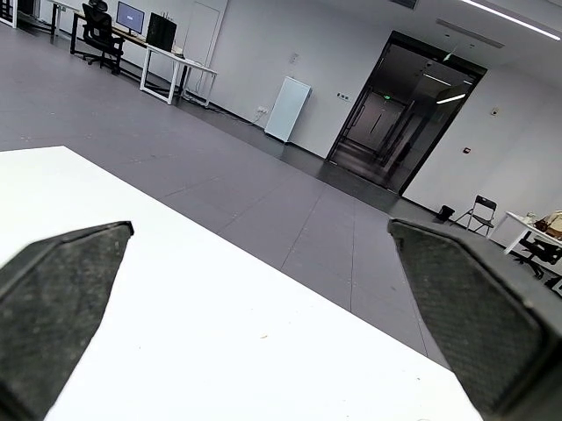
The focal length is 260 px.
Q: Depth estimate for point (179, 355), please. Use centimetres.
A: 25.7 cm
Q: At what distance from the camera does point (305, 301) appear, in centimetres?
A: 39.3 cm
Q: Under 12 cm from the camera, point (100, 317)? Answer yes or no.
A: yes
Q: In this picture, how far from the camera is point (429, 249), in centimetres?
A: 7.5 cm
